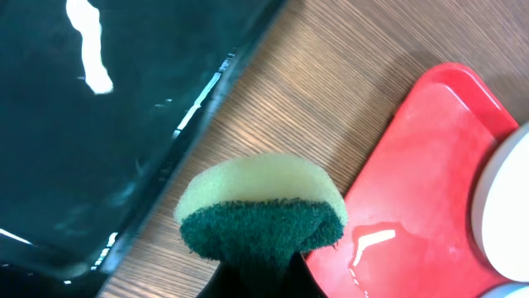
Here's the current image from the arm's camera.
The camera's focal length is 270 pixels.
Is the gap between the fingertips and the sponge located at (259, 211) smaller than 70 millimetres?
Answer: yes
